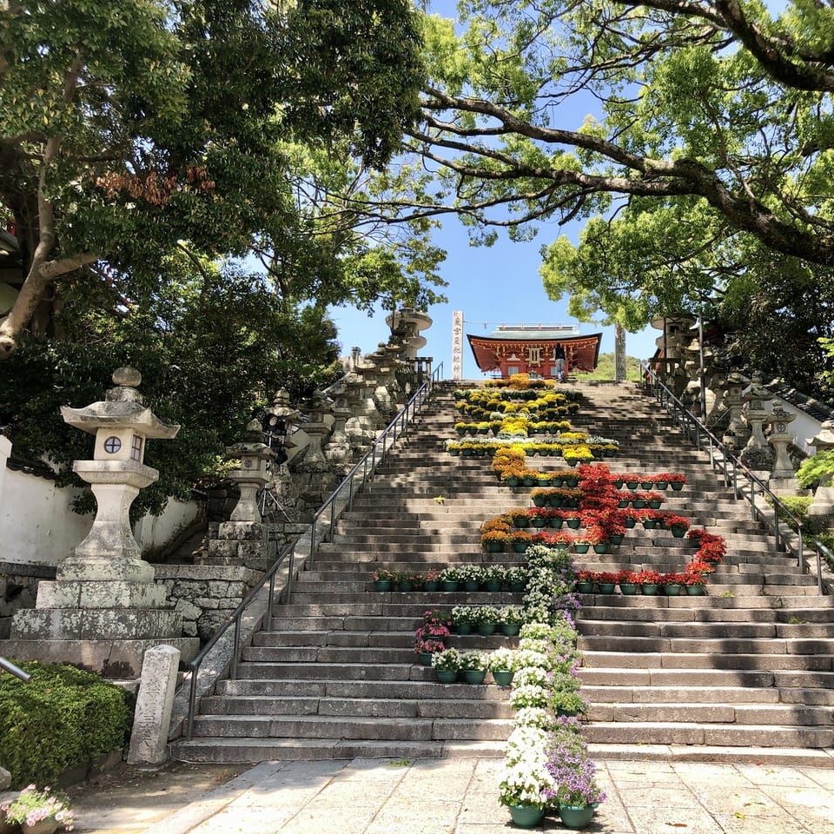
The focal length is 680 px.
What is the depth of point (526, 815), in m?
4.707
